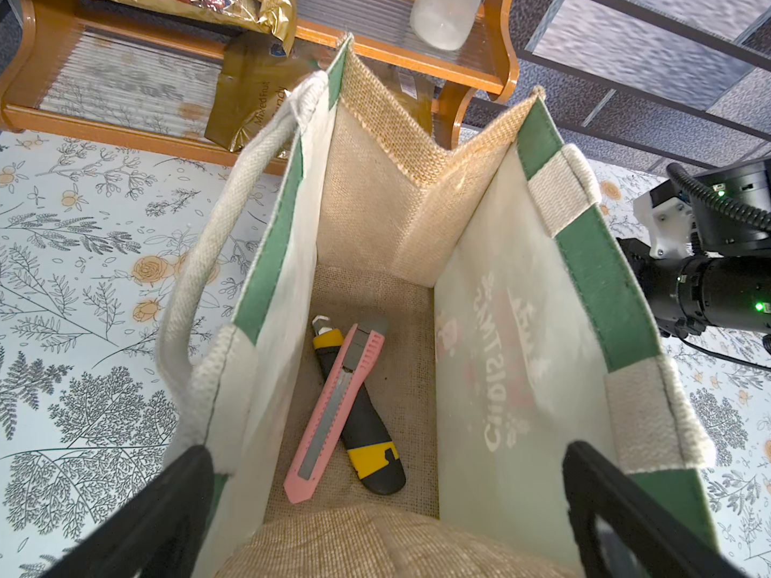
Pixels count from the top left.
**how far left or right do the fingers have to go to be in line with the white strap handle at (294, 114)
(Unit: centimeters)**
Left: 4.0 cm.

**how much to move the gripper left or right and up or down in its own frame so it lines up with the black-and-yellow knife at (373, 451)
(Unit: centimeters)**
Left: 0.9 cm, down: 18.4 cm.

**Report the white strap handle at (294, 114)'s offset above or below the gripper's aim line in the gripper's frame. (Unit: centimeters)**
Up: 6.7 cm.

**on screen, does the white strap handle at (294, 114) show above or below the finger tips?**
Above.

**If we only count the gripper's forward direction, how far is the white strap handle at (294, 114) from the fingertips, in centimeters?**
10.7 cm.

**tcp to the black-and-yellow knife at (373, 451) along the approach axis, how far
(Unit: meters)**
0.135 m.

